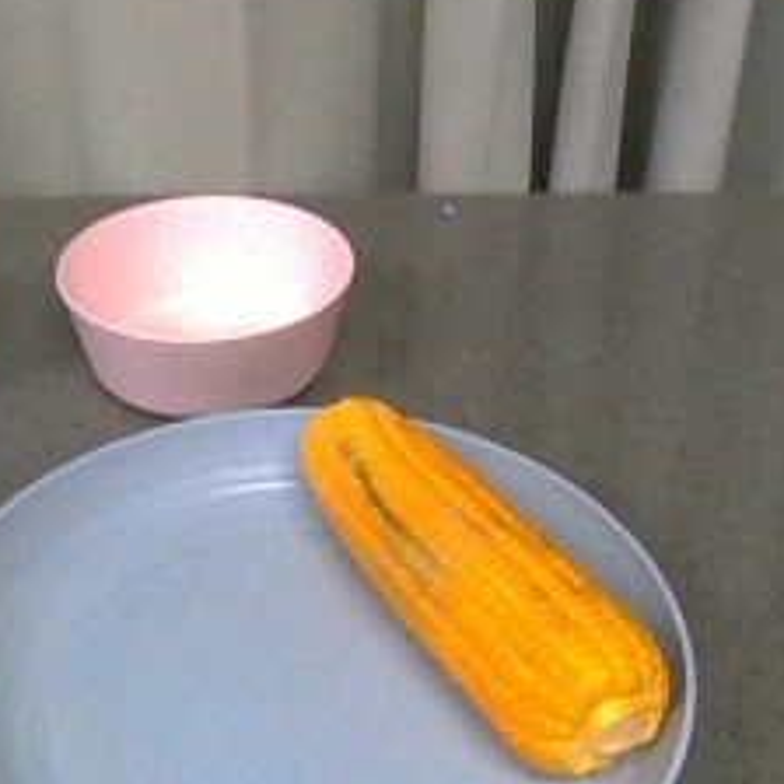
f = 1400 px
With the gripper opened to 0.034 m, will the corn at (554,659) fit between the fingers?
no
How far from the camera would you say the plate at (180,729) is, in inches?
It's about 16.0 in away.
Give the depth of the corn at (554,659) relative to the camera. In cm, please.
The depth is 37.5 cm.
